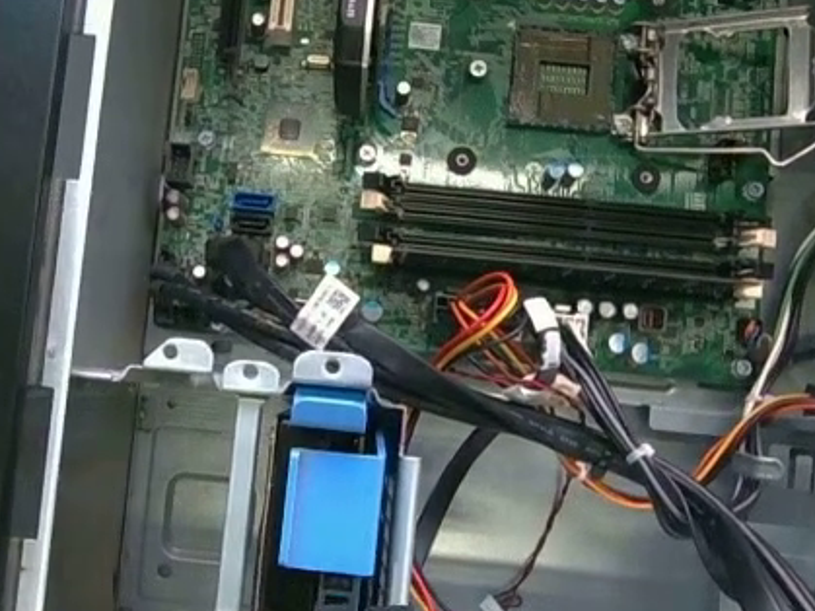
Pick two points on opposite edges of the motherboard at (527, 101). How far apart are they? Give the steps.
Physical size ~ 24.0 cm
Edge pixels: (181, 60), (777, 132)
Apparent size = sqrt((777 - 181)**2 + (132 - 60)**2) = 600 px
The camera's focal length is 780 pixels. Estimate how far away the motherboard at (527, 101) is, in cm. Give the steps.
Depth = focal length * physical size / apparent size = 780 * 24.0 / 600 = 31.2 cm
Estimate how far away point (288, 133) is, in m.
0.316
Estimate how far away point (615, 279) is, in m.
0.289
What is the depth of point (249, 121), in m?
0.317
